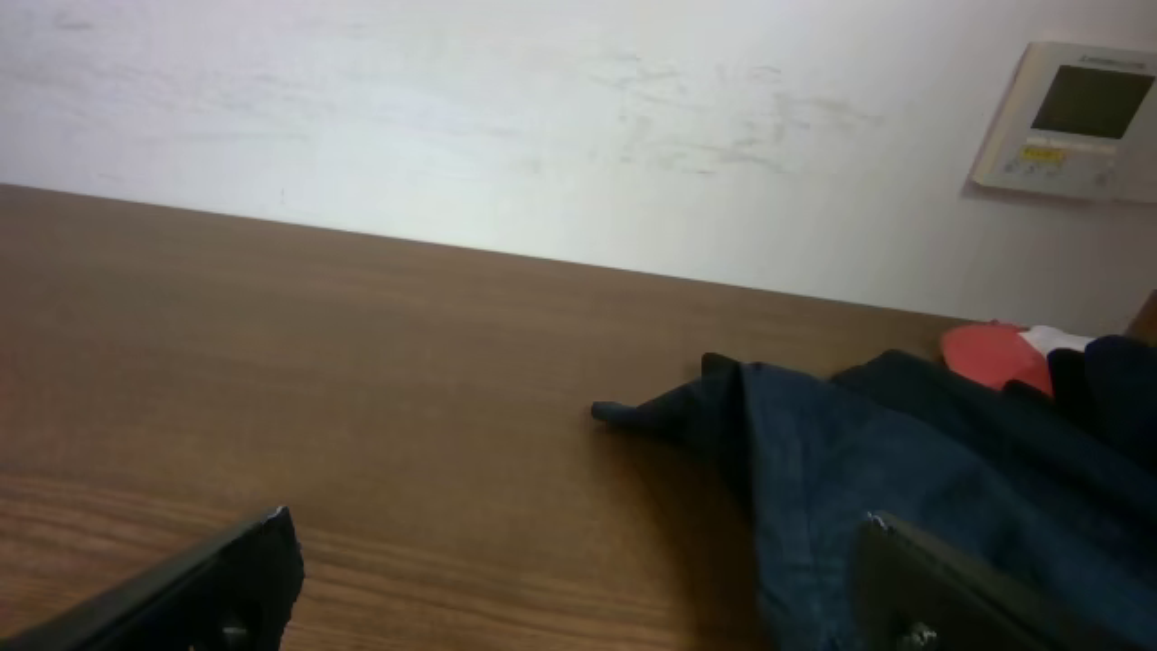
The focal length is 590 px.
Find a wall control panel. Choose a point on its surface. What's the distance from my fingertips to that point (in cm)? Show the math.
Where the fingertips would meet: at (572, 538), depth ~ 9.5 cm
Wall control panel: at (1080, 120), depth ~ 50.7 cm
Forward = object depth - fingertip depth = 50.7 - 9.5 = 41.2 cm
Right of the fingertips ~ 44.3 cm
Down from the fingertips ~ -21.2 cm
Distance = sqrt(forward**2 + right**2 + down**2) = sqrt(41.2**2 + 44.3**2 + (-21.2)**2) = 64.1 cm
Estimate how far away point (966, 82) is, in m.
0.519
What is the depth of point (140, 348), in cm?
41.7
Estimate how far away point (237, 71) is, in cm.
56.7
